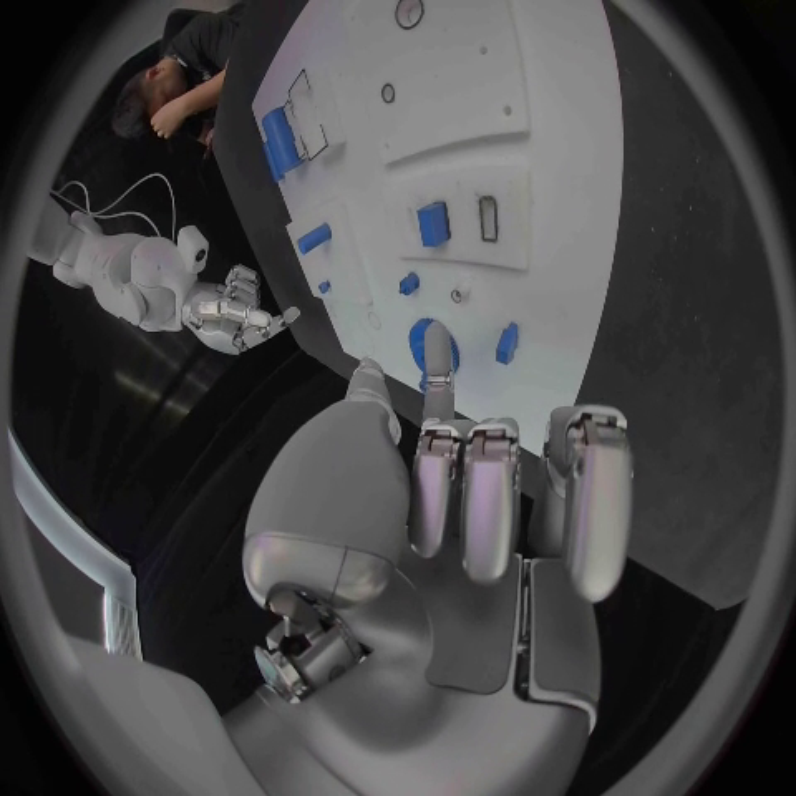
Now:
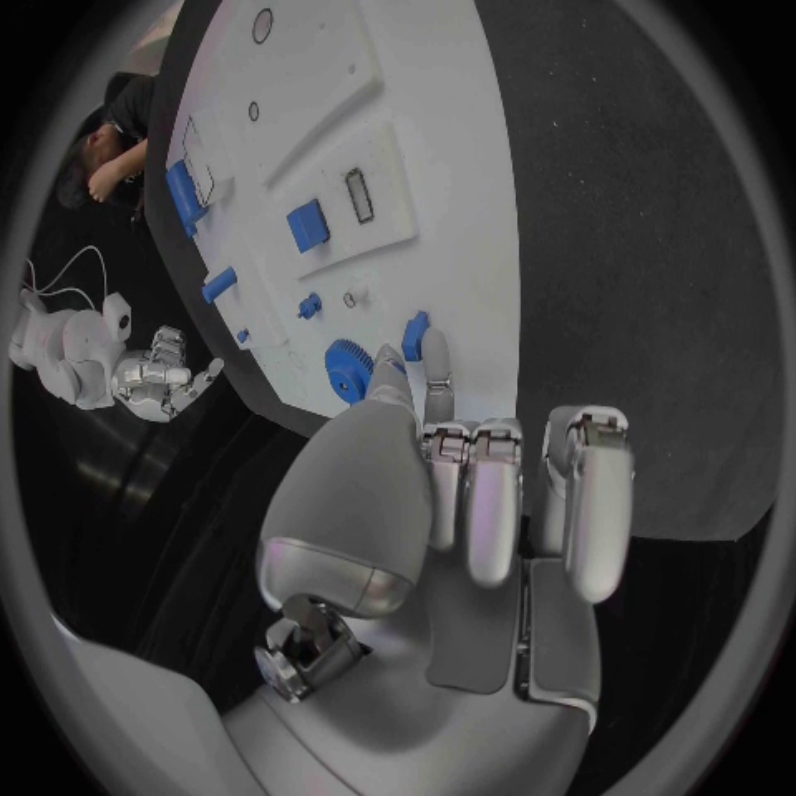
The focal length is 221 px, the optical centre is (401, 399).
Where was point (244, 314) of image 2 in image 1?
[331, 269]
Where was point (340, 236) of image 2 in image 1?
[460, 242]
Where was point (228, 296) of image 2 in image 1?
[318, 250]
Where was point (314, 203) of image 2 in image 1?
[442, 205]
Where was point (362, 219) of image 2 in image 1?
[485, 238]
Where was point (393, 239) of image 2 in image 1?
[509, 265]
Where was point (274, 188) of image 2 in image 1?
[394, 170]
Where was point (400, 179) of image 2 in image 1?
[526, 222]
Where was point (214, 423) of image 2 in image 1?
[259, 353]
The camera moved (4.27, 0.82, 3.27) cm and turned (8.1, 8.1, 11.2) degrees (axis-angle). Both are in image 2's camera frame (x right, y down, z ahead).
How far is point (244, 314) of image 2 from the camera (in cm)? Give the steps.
Same point in image 1: (331, 269)
Lens distortion: too large to triangulate
Estimated depth ~ 22.2 cm
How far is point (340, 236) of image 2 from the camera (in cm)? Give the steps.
Same point in image 1: (460, 242)
Lens distortion: too large to triangulate
Estimated depth ~ 12.0 cm
